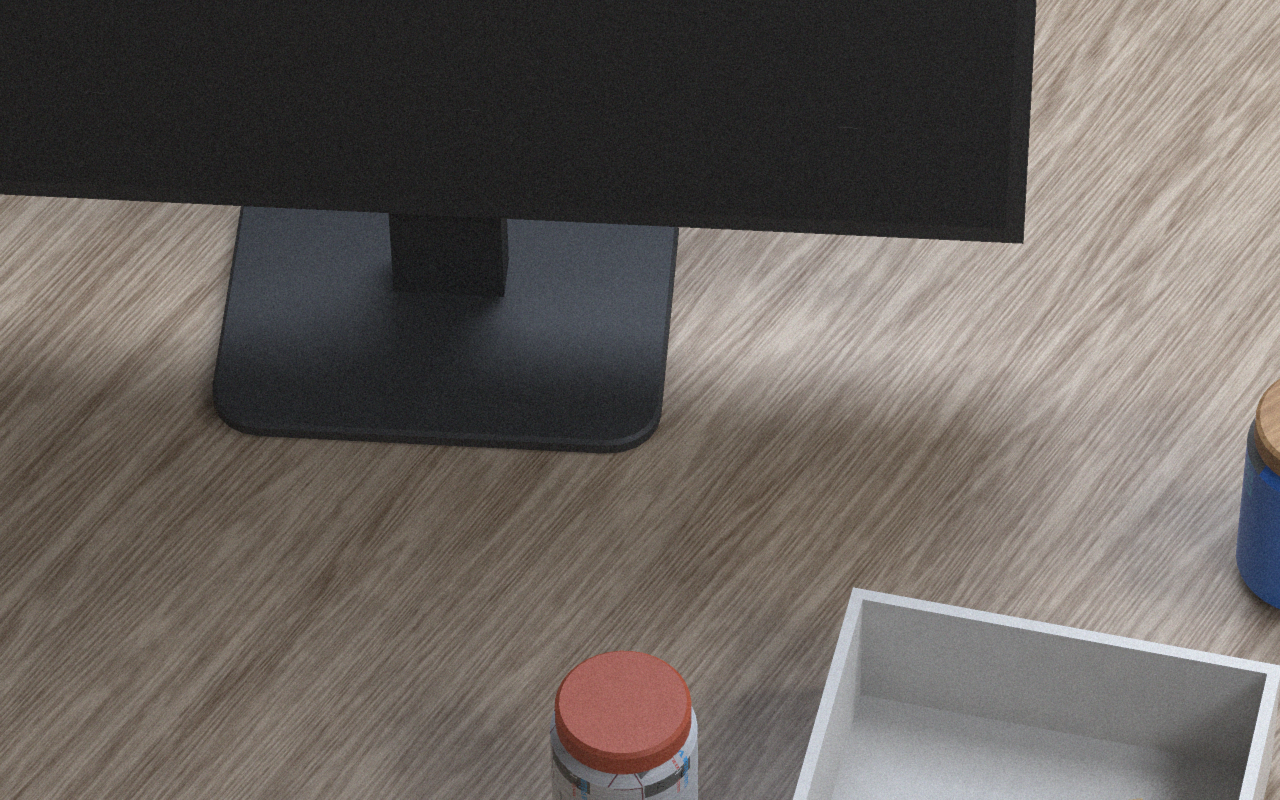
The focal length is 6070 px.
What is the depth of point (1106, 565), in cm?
289.8
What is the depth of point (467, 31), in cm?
284.2
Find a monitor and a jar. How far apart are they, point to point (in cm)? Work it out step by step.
Monitor: pixel (507, 178), depth ≈ 291.8 cm
Jar: pixel (624, 731), depth ≈ 267.5 cm
Gap in the image plane ≈ 25.9 cm
Depth gap = 291.8 - 267.5 = 24.3 cm
Total distance = √(gap in the image plane² + depth gap²) = √(25.9² + 24.3²) = 35.5 cm
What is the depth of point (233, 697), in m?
2.853
